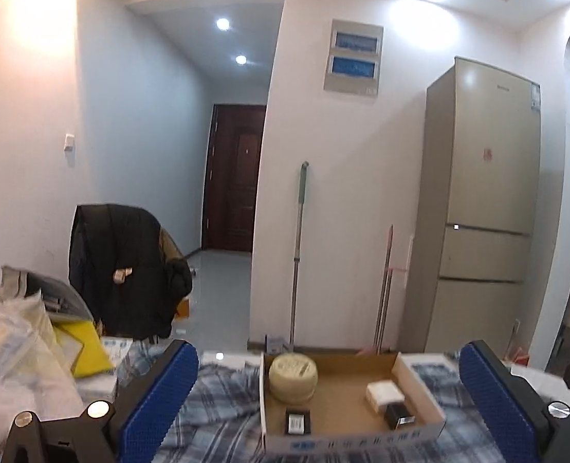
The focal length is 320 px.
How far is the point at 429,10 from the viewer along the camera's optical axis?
1.567 metres

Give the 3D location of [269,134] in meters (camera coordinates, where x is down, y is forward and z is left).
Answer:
(-0.561, 1.772, 0.099)

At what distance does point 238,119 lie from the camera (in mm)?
4341

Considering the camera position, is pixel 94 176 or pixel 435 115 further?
pixel 94 176

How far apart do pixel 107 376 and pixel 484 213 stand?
1489 millimetres

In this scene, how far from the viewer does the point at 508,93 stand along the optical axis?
114.1 cm

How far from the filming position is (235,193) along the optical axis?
14.626ft

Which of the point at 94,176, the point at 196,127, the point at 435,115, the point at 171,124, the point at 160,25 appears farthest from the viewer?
the point at 196,127

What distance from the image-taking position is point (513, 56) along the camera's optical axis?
1544 millimetres

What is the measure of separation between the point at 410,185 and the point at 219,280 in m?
2.274

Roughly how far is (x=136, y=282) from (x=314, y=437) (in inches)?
51.31

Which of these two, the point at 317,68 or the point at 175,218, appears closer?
the point at 317,68

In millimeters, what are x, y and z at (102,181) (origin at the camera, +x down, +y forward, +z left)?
(-387, 2083, 1393)

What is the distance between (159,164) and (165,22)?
1.427 m

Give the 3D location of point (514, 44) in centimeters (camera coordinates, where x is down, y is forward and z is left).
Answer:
(-140.8, 152.7, -157.1)

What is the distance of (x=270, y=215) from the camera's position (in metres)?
1.822

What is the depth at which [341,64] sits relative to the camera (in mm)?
1676

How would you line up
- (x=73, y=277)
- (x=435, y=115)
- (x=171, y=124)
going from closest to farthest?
(x=73, y=277)
(x=435, y=115)
(x=171, y=124)

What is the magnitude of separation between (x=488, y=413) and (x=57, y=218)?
2.170m

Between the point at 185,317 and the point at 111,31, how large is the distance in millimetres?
2269

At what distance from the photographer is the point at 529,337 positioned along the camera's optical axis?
138.1cm

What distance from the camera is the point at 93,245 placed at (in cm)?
130.9
